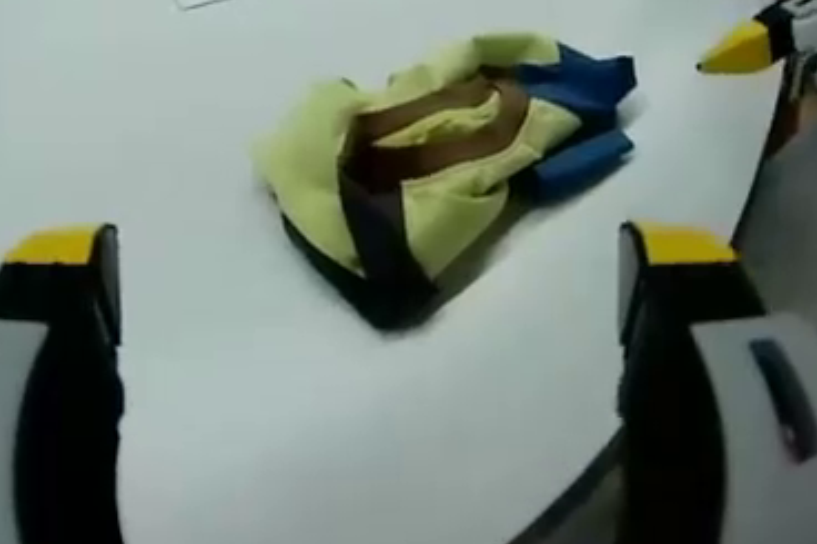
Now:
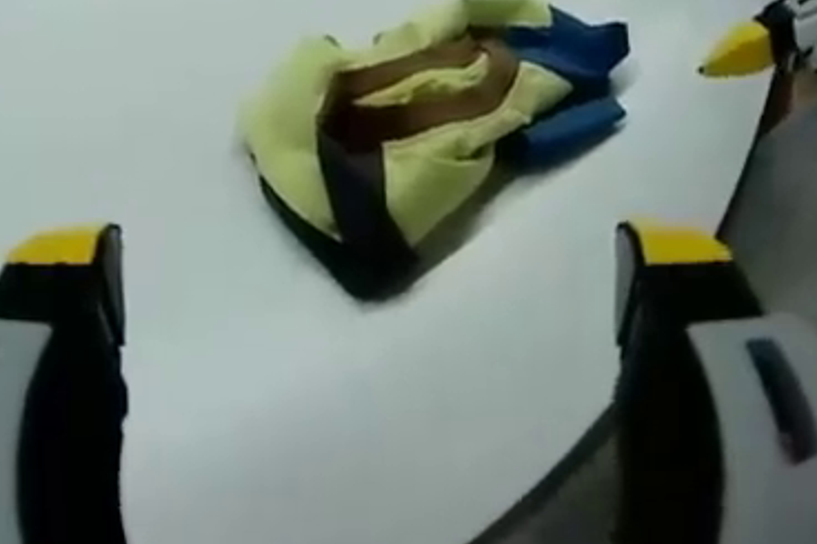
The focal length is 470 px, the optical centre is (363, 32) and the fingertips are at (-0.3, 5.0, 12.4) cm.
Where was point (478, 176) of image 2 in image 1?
[493, 211]
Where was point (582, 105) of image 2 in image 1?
[591, 139]
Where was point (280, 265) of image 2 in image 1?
[303, 301]
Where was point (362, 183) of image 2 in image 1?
[383, 222]
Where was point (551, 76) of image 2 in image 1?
[561, 112]
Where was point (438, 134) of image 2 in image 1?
[454, 172]
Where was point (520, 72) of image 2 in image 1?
[531, 109]
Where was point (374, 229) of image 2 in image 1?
[395, 265]
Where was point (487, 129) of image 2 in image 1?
[500, 166]
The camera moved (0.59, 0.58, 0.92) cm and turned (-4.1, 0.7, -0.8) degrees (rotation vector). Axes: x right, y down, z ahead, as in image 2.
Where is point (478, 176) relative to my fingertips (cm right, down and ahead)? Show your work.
Same point in image 1: (493, 211)
Lens distortion: too large to triangulate
Estimated depth: about 22.8 cm
Right of the camera: about 5.9 cm
Down from the camera: about 7.4 cm
Offset = (right, down, depth) - fingertips = (5.9, 7.4, 22.8) - (-0.3, 5.0, 12.4) = (6.2, 2.4, 10.4) cm
Between the fingers? no
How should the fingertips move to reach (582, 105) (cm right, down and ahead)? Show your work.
Same point in image 1: (591, 139)
Lens distortion: too large to triangulate
Estimated depth: about 29.3 cm
Right of the camera: about 15.0 cm
Down from the camera: about 4.9 cm
Offset = (right, down, depth) - fingertips = (15.0, 4.9, 29.3) - (-0.3, 5.0, 12.4) = (15.3, -0.1, 16.9) cm
Between the fingers? no
